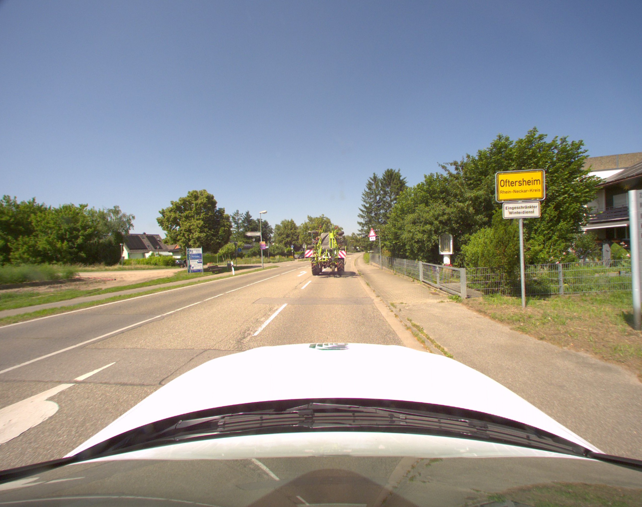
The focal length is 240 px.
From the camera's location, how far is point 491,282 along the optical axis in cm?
693

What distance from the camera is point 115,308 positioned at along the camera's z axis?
741 centimetres

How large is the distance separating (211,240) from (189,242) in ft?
7.89

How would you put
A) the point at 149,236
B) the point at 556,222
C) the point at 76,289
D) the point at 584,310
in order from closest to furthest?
1. the point at 584,310
2. the point at 556,222
3. the point at 76,289
4. the point at 149,236

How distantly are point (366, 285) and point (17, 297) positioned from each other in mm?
18072

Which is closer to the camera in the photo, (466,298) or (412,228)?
(466,298)

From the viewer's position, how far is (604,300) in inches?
235

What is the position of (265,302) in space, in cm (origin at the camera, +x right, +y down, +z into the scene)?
(-195, 161, 778)

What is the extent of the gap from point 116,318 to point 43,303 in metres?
8.75

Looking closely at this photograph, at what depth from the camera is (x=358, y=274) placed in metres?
17.5

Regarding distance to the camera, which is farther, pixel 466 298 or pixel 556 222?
pixel 556 222

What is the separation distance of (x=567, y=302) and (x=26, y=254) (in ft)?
203

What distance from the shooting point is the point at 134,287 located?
621 inches

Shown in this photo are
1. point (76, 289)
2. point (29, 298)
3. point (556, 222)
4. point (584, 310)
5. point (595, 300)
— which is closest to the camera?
point (584, 310)

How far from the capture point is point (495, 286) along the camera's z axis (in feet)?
23.0

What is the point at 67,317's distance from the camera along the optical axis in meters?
6.29

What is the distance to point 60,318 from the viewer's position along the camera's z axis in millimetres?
6220

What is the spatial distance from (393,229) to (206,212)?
72.8ft

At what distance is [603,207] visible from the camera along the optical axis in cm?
2301

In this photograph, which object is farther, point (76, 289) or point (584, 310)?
point (76, 289)

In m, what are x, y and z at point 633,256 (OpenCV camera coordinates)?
(4.95, 0.07, 3.86)

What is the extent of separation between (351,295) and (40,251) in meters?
58.1

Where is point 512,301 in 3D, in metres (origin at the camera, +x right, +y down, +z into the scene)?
(4.53, 1.18, 5.81)
